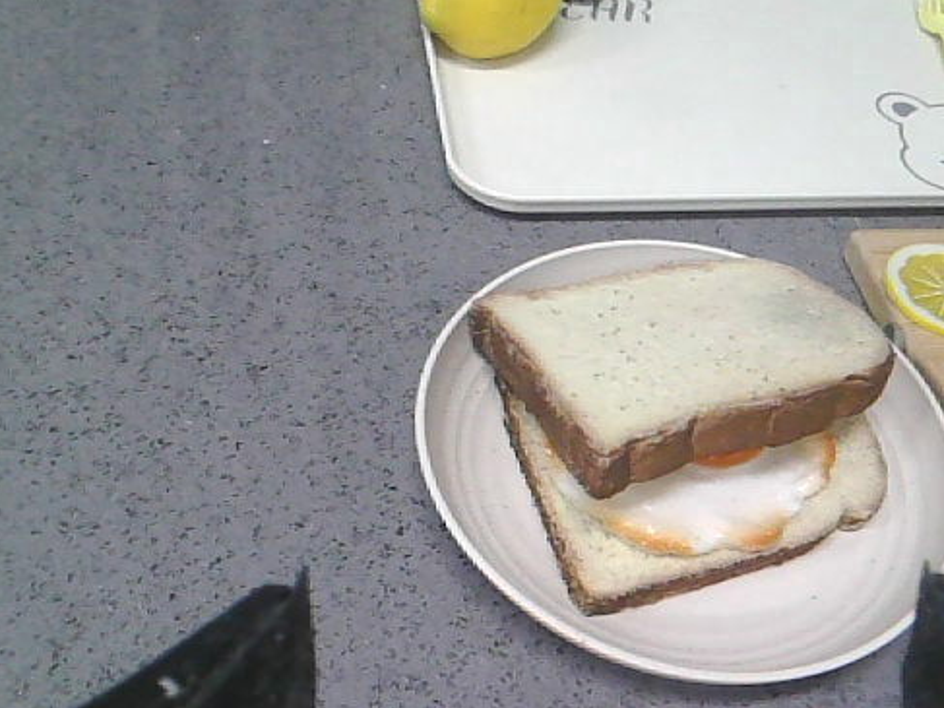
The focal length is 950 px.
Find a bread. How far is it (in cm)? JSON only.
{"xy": [658, 369], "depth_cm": 32.8}
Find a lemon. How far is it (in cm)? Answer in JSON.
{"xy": [477, 35], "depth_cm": 49.1}
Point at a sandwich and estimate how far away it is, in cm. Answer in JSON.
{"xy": [685, 402], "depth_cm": 31.5}
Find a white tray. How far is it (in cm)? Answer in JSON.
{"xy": [658, 101], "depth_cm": 52.0}
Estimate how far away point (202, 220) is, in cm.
40.8
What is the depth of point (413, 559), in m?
0.32
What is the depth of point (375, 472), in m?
0.34
